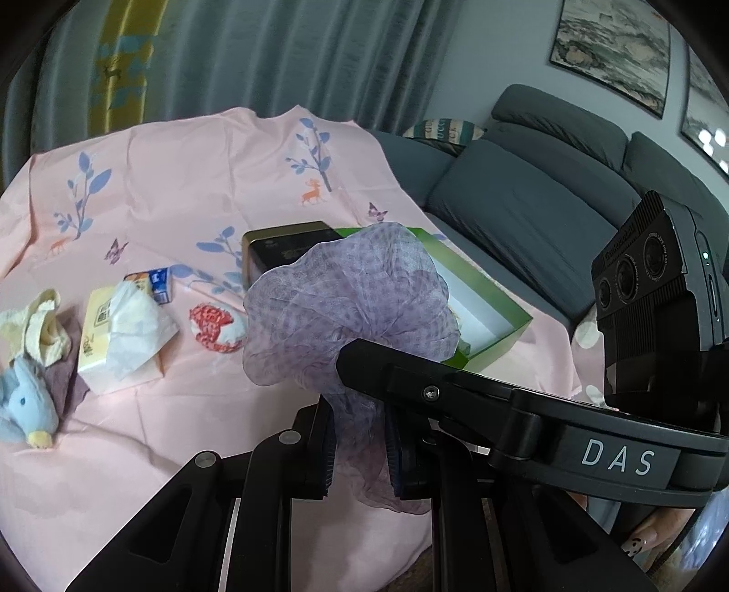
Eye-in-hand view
between the grey sofa at x=547, y=191 and pixel x=412, y=310 which is further from camera the grey sofa at x=547, y=191
Quick check: how far is the grey sofa at x=547, y=191 from the sheer purple scarf at x=351, y=310, in cm? No need to be exact. 91 cm
At what distance from the camera does the small blue packet at x=157, y=283 appear, in cm? No need to be exact. 30 cm
Need depth of the red-and-white pouch at x=217, y=326 from the camera. Report lengths in cm. No need to be exact. 27 cm
Looking at this photo, what's the depth of the sheer purple scarf at x=351, y=310, in cm? No need to be exact. 10 cm
Quick one: depth of pixel x=407, y=247, in cm? No need to be exact. 12 cm
If you measured from the camera, how much farther would pixel x=254, y=129 be than pixel x=150, y=175, in cm? No need to be exact. 12 cm
